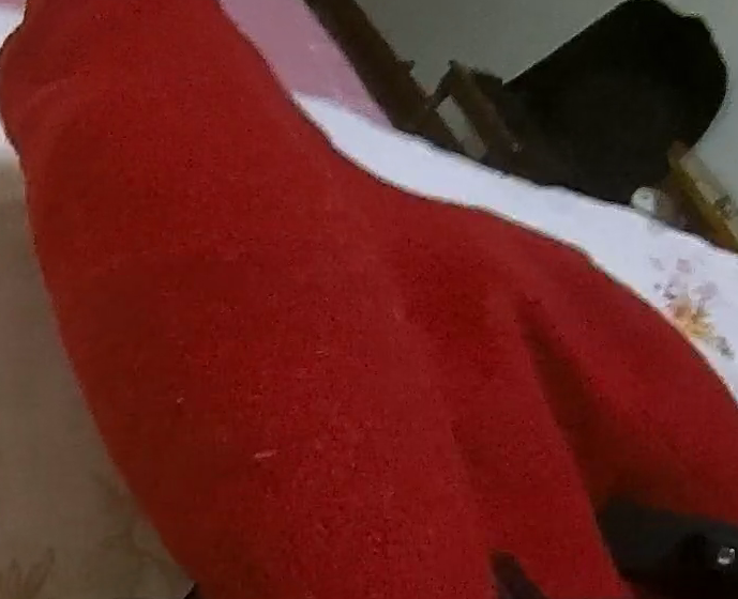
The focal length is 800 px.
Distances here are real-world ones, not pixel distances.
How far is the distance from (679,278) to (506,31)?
7.775 ft

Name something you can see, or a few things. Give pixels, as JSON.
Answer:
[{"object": "red cloth", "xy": [281, 325]}]

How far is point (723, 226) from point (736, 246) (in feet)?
0.204

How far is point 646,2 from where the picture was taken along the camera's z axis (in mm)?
2312

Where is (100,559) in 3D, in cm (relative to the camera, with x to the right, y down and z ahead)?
(-6.5, 6.2, 18.1)

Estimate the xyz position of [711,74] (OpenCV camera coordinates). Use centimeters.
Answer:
(101.3, -69.2, 220.2)

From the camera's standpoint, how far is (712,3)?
2.248m

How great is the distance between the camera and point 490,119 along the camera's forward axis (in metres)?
2.189

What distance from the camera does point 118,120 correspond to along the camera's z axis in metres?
0.146

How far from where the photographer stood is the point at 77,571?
0.575ft

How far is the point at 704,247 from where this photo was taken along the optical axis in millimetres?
733

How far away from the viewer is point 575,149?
2.331 m

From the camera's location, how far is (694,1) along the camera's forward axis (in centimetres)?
229.0
